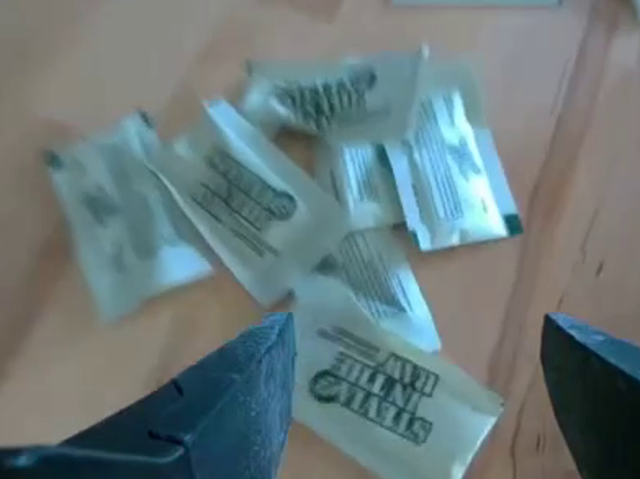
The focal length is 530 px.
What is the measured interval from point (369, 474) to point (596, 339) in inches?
3.01

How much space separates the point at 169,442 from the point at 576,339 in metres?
0.066

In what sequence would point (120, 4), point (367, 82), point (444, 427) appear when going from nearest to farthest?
point (444, 427), point (367, 82), point (120, 4)

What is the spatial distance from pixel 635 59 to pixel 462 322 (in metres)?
0.112

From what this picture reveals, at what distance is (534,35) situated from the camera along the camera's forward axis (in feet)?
0.588

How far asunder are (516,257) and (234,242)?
8.3 cm

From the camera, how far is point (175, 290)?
0.523 feet

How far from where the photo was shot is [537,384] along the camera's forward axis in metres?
0.141

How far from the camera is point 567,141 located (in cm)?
16.4

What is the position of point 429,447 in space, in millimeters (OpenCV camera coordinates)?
(29, 55, 138)

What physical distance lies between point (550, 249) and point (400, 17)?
0.097m

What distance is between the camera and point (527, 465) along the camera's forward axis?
0.135 meters

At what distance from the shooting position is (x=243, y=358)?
0.277ft

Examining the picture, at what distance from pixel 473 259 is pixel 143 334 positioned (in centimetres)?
9.8

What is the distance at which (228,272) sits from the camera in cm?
16.0

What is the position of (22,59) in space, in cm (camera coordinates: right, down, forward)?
(-10.2, -6.2, 19.4)

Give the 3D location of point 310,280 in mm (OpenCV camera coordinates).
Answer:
(-2, 12, 155)

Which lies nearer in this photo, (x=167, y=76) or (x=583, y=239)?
(x=583, y=239)

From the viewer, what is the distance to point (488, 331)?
0.147 metres

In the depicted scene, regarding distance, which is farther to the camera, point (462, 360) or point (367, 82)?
point (367, 82)

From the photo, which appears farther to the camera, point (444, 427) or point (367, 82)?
point (367, 82)

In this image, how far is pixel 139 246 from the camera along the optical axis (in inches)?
6.43

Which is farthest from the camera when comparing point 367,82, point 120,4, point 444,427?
point 120,4
